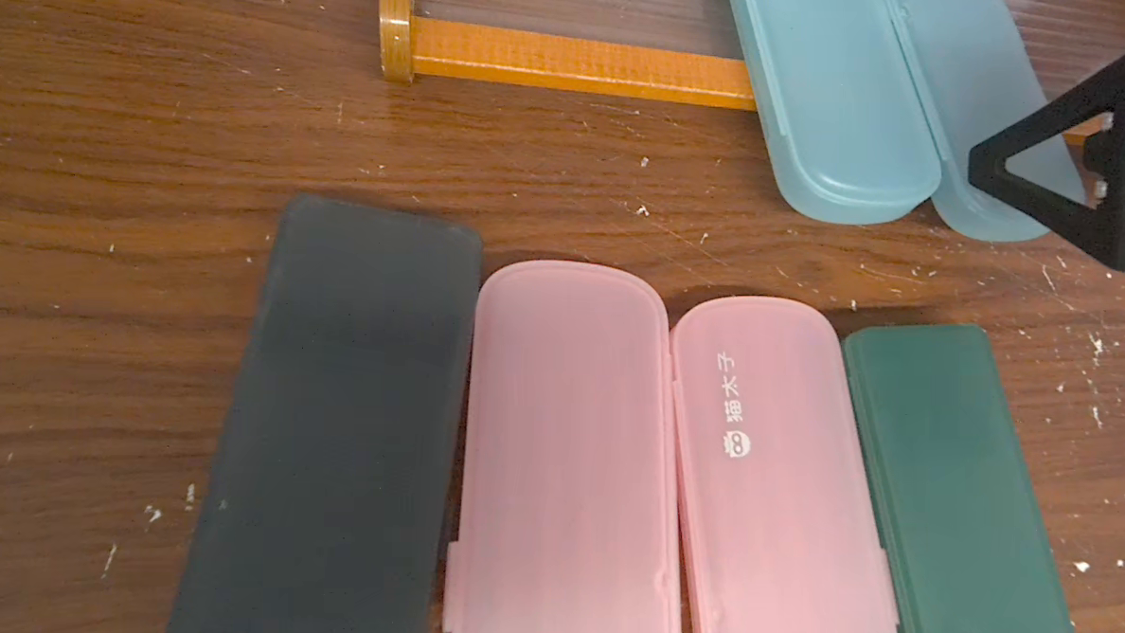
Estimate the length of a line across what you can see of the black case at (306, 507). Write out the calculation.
Real size ≈ 7.0 cm
Edge pixels: (206, 489), (444, 532)
Size in the image = √((444 − 206)² + (532 − 489)²) = 242 px
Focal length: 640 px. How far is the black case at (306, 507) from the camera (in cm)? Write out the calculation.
Depth = focal length × real size ÷ size in the image = 640 × 7.0 ÷ 242 = 18.5 cm
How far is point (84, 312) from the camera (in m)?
0.22
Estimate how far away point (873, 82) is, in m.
0.29
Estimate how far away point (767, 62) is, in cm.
28.3
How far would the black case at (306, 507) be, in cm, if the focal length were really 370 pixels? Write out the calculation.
Depth = focal length × real size ÷ size in the image = 370 × 7.0 ÷ 242 = 10.7 cm
